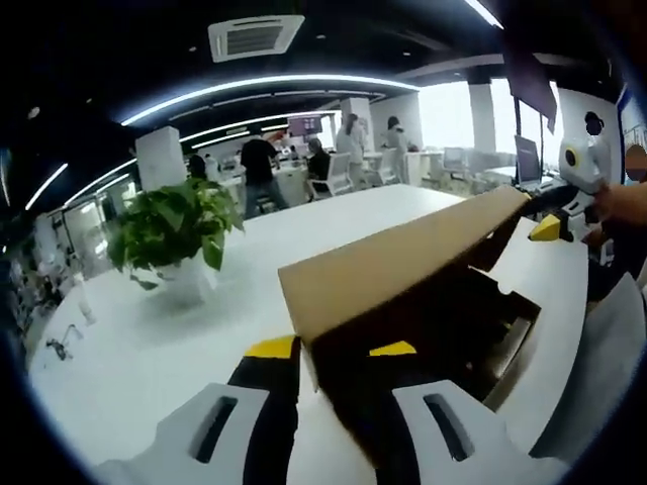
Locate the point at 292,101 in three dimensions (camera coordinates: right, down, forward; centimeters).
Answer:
(-111.6, -403.9, 518.6)

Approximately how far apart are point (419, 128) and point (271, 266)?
19.574 feet

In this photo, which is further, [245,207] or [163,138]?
[163,138]

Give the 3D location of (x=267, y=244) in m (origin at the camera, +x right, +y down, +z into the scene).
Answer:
(-0.219, 0.010, 0.714)

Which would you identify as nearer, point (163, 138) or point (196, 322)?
point (196, 322)

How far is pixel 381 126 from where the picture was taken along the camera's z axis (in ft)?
19.631

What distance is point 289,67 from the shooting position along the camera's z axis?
3111 mm

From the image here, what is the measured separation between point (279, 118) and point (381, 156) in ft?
13.918

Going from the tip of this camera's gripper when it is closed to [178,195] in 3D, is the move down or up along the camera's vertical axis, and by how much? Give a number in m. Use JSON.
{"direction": "up", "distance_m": 0.137}

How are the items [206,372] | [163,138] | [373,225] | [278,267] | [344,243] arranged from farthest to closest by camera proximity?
1. [163,138]
2. [373,225]
3. [344,243]
4. [278,267]
5. [206,372]

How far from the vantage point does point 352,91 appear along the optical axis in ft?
16.371

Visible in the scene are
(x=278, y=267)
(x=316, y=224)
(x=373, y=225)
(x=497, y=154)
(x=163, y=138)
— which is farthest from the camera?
(x=163, y=138)

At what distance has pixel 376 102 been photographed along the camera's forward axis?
5.858 m

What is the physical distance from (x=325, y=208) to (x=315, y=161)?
204.2 cm

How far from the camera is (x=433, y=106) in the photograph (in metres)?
4.338

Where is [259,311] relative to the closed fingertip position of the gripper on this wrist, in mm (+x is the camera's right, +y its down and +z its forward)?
(-147, 96, 286)

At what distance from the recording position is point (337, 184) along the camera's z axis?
284.7 cm

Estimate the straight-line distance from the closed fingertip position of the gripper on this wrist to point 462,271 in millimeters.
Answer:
287

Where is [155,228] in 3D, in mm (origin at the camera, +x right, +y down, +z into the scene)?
(-338, -23, 308)

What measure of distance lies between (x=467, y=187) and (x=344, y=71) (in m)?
3.723

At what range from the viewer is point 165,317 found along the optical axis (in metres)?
0.393

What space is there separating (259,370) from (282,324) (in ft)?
1.085

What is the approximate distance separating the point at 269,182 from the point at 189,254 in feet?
8.322

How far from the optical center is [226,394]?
0.165 ft

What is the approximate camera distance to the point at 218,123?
16.266 feet

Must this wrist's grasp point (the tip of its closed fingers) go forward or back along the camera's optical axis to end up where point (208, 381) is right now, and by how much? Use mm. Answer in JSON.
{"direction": "forward", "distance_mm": 128}

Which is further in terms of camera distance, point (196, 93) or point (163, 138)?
point (163, 138)
